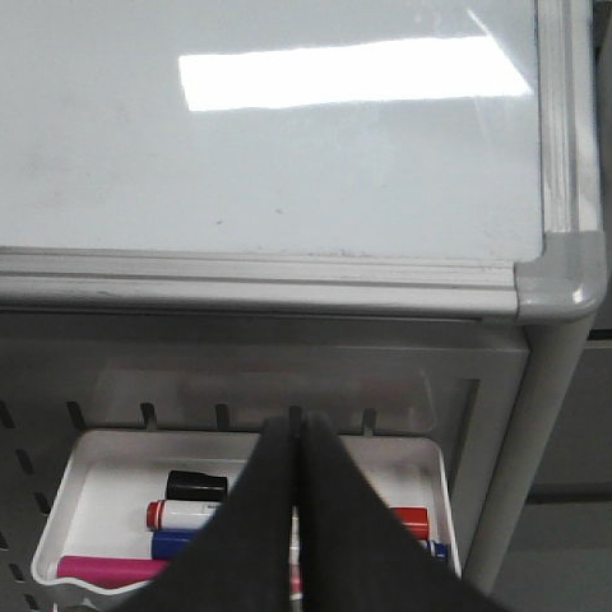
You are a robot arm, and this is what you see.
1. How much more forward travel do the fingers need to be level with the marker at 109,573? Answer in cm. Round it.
13cm.
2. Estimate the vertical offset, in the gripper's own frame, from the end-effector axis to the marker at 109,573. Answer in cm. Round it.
16cm down.
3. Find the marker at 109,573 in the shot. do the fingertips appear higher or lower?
Higher.
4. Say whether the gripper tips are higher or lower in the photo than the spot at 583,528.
Higher.
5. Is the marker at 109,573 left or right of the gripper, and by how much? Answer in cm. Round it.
9cm left.
